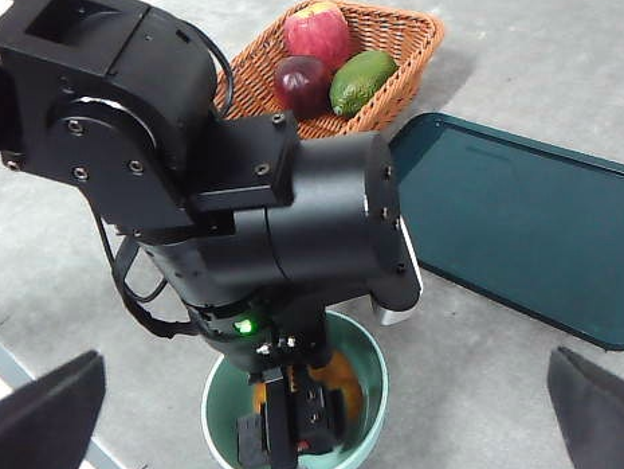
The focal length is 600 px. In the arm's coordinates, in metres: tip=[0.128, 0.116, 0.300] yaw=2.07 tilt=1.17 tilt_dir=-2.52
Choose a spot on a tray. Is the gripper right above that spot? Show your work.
Tray: at (545, 231)
Going straight down, the gripper lands: below the image
Error right in the image ≈ 0.106 m
Error up in the image ≈ 0.267 m
Image right, in the arm's axes = (cos(yaw), sin(yaw)) = (cos(2.07), sin(2.07)) = (-0.479, 0.878)
Image up, in the arm's axes = (-sin(yaw), cos(yaw)) = (-0.878, -0.479)
Move = error right · image right + error up · image up = 0.106 · (-0.479, 0.878) + 0.267 · (-0.878, -0.479) = (-0.285, -0.035) m
New position = tip + move = (0.128, 0.116) + (-0.285, -0.035) = (-0.157, 0.081) m
Length of the move = √((-0.285)² + (-0.035)²) = 0.287 m
Lined up (within 0.02 m)? 0.287 ≥ 0.02, so no
